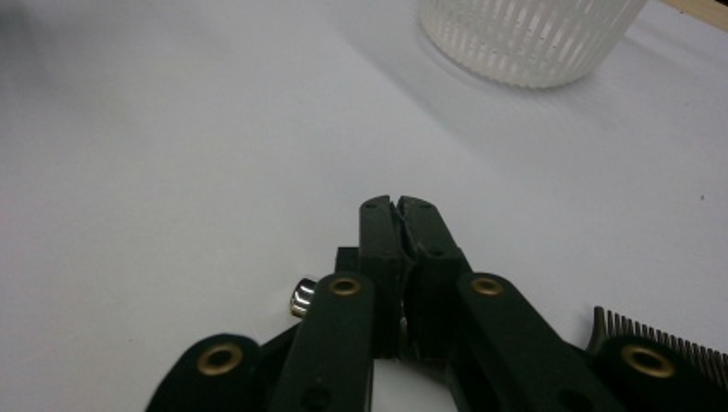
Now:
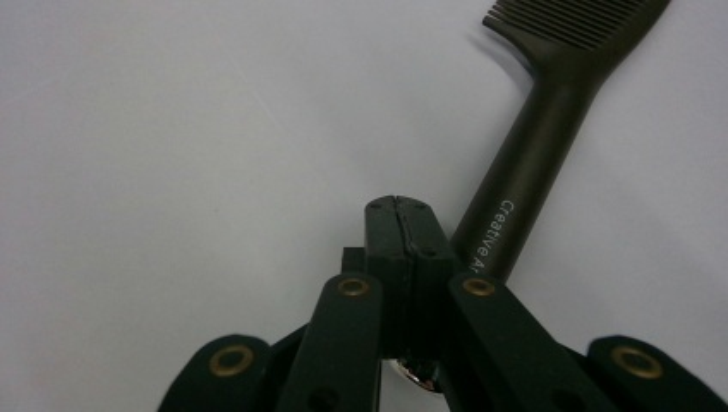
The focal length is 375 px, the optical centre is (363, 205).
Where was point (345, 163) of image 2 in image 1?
out of view
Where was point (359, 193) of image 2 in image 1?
out of view
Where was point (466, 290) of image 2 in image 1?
on the gripper
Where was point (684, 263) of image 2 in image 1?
out of view
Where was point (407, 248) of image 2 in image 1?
on the gripper
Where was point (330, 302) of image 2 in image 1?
on the gripper
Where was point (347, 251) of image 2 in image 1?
on the gripper
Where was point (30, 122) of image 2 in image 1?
[38, 386]
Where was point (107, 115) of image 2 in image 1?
[120, 377]
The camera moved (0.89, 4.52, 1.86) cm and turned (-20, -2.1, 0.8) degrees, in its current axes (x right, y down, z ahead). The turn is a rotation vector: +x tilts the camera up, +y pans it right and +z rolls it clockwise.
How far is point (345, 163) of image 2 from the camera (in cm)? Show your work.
Same point in image 1: out of view, so can't triangulate
Depth by eye: about 12.5 cm
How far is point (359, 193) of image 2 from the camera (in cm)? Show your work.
Same point in image 1: out of view, so can't triangulate
Depth by eye: about 12.3 cm
